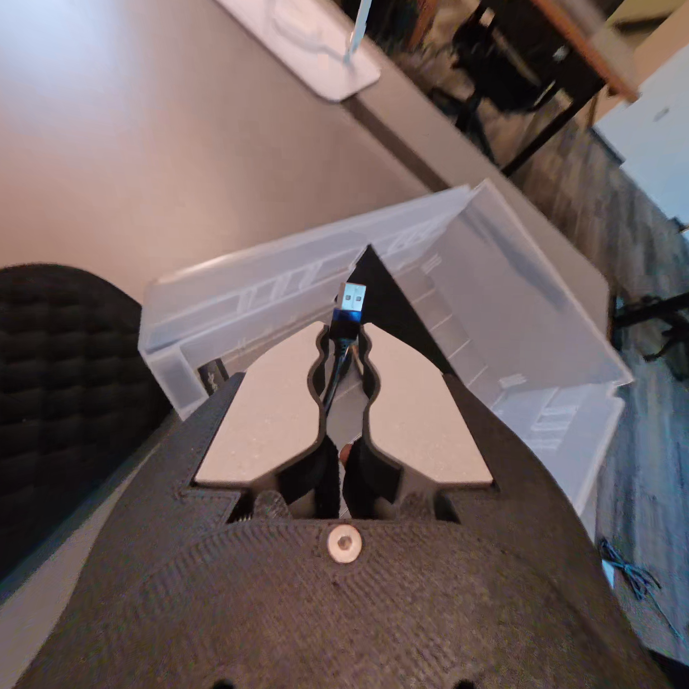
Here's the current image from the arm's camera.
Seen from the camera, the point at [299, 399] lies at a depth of 0.085 m.
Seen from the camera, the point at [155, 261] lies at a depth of 0.214 m.
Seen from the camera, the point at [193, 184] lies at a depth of 0.249 m.
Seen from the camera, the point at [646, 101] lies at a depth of 2.945 m.
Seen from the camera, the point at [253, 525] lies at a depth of 0.052 m.
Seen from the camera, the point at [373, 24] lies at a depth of 1.543 m.
